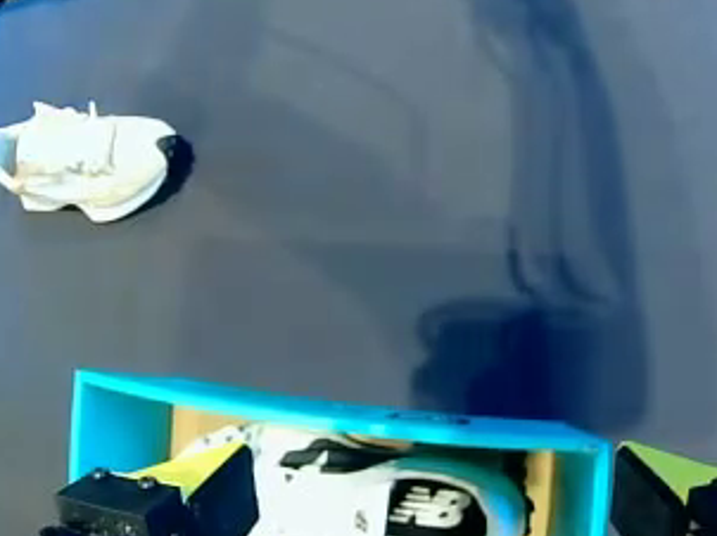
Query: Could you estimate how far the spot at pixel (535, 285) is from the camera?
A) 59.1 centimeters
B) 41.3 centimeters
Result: B)
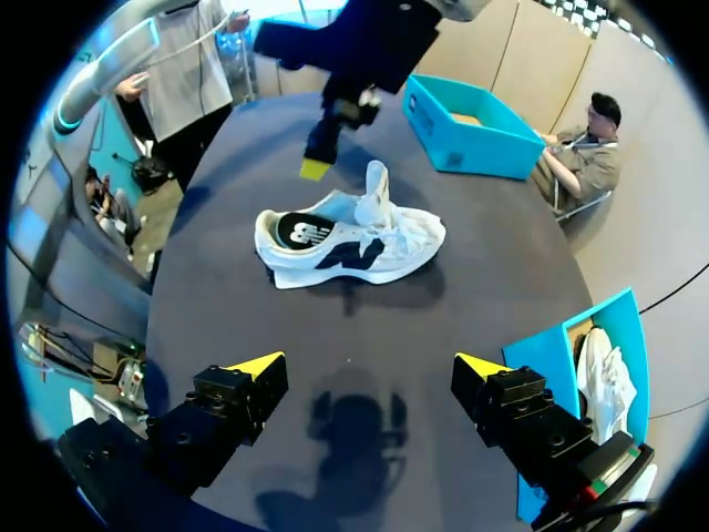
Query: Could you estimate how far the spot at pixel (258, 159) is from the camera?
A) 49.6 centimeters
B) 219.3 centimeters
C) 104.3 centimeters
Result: A)
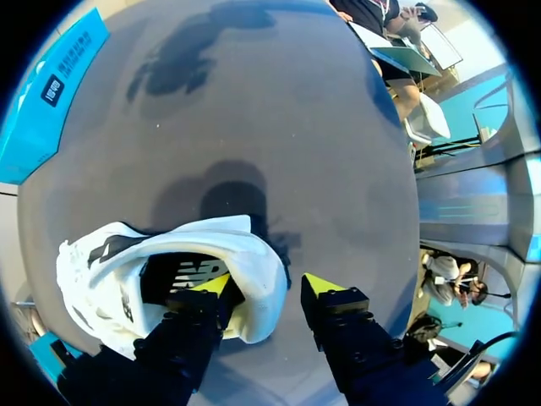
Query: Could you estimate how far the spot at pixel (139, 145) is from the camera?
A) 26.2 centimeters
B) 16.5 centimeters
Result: B)
